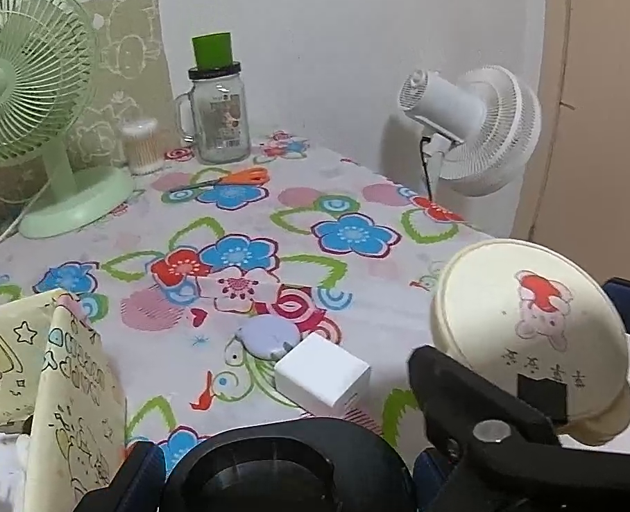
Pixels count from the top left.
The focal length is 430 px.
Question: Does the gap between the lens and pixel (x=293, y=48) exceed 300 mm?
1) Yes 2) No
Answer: 1

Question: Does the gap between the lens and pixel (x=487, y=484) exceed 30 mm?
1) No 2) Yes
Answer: 2

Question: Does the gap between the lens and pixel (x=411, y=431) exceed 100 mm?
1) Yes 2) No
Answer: 1

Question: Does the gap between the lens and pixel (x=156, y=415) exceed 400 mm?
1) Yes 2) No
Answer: 2

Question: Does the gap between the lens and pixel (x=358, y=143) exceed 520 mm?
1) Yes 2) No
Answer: 1

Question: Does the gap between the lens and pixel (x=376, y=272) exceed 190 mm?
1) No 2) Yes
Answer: 2

